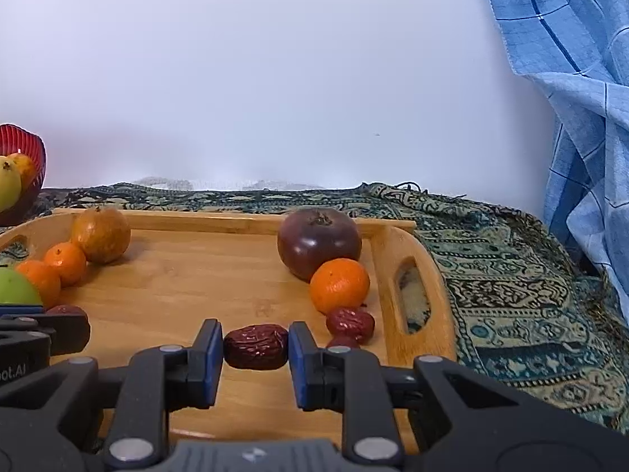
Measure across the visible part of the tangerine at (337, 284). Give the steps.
Real span ≈ 4.0 cm
Opposite edges: (309, 291), (369, 278)
Span in pixels = √((369 - 309)² + (291 - 278)²) = 61 px
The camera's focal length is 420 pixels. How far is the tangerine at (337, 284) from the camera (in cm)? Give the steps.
Depth = focal length · real span / span in pixels = 420 · 4.0 / 61 = 27.5 cm
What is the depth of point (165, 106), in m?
0.622
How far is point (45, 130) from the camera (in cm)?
66.3
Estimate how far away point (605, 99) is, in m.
0.319
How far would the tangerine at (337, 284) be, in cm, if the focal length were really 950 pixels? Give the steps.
Depth = focal length · real span / span in pixels = 950 · 4.0 / 61 = 62.3 cm
